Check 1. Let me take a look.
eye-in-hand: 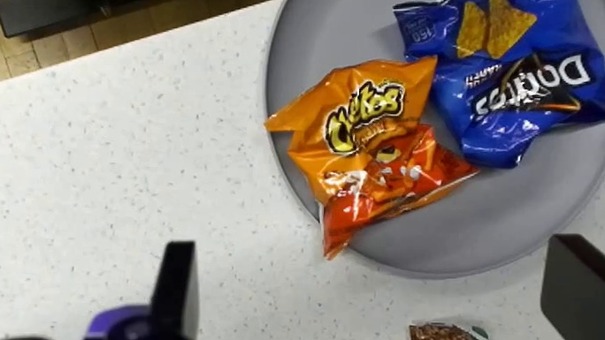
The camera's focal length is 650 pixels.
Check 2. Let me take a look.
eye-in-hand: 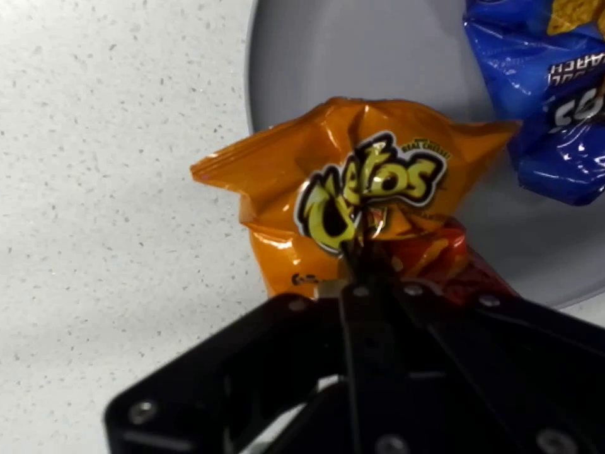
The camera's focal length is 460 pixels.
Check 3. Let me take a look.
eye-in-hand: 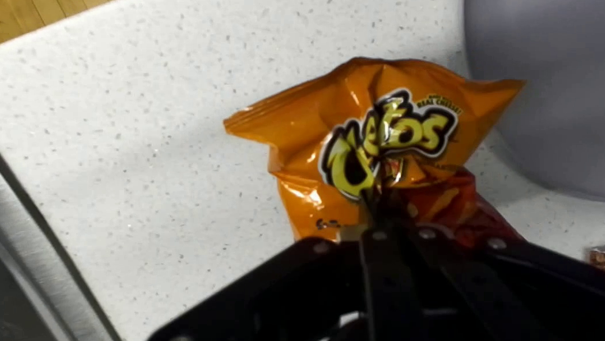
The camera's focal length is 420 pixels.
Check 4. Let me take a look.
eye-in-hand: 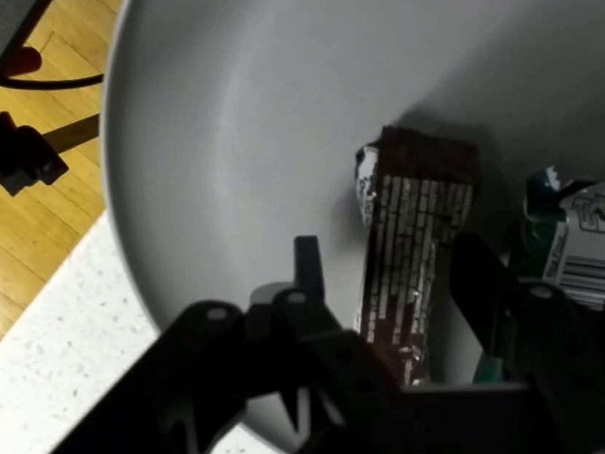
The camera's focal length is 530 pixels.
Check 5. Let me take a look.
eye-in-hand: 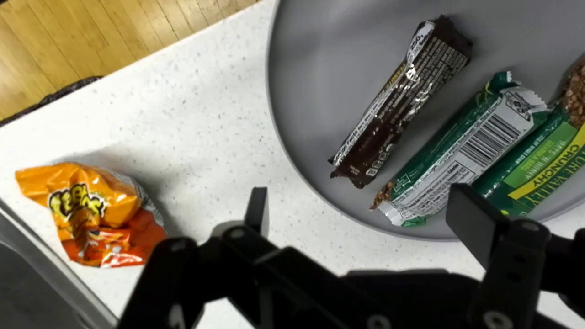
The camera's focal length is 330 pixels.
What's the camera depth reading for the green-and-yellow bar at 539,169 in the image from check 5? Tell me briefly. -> Estimated at 22.8 centimeters.
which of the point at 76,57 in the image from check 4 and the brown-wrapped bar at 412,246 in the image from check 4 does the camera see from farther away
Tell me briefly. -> Farther: the point at 76,57 in the image from check 4
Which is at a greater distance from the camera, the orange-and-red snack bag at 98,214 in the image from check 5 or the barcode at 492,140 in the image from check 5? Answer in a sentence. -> The farther one is the orange-and-red snack bag.
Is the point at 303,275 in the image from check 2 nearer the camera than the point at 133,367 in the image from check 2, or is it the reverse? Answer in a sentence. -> The point at 303,275 in the image from check 2 is closer.
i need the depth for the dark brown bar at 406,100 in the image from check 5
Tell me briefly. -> Maybe 20.8 centimeters.
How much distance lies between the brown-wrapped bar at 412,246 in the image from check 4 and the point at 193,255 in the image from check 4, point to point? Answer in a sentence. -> The distance is about 8.4 centimeters.
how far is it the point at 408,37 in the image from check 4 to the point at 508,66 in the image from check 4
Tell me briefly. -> About 3.1 centimeters.
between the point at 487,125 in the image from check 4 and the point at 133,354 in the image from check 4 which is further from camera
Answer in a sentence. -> That would be the point at 133,354 in the image from check 4.
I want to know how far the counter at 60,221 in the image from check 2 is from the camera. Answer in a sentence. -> It's 25.8 centimeters away.
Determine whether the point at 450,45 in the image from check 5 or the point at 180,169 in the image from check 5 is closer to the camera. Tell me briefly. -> the point at 450,45 in the image from check 5
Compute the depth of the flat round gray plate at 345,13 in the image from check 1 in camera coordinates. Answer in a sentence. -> The camera is 45.7 centimeters from the flat round gray plate at 345,13 in the image from check 1.
